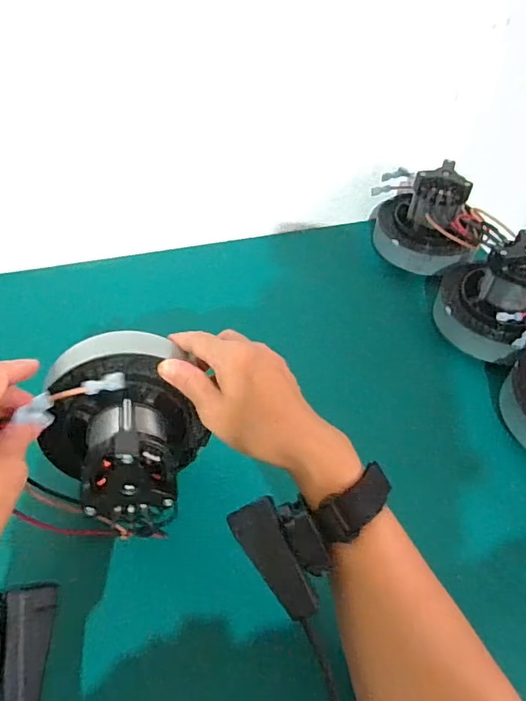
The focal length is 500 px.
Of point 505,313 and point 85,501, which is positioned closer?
point 85,501

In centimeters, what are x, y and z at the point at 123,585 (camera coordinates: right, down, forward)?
(-10.4, 17.6, 37.7)

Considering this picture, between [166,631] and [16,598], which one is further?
[166,631]

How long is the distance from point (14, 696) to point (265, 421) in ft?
0.640

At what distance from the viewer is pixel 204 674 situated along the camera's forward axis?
1.159ft

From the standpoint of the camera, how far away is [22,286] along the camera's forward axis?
61.5 cm

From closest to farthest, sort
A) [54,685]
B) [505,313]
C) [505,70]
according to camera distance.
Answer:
[54,685] → [505,313] → [505,70]

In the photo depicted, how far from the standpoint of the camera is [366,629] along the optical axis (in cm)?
29.0

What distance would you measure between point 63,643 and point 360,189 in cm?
58.8

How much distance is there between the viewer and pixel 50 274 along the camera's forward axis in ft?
2.084

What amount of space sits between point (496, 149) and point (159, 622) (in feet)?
2.286

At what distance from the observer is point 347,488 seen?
301 millimetres

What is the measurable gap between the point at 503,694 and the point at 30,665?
0.838 feet

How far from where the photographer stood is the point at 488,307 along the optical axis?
52.2cm

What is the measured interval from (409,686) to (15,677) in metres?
0.210

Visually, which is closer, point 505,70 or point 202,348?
point 202,348

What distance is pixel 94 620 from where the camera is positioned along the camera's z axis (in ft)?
1.179

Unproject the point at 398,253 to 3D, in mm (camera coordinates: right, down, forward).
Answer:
(168, -120, 619)

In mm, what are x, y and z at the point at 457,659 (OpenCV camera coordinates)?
(107, 170, 274)

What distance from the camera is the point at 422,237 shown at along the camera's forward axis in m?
0.610

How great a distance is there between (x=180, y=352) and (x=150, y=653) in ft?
0.705

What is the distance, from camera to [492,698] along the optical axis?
267 mm

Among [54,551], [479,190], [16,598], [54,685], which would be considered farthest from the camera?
[479,190]
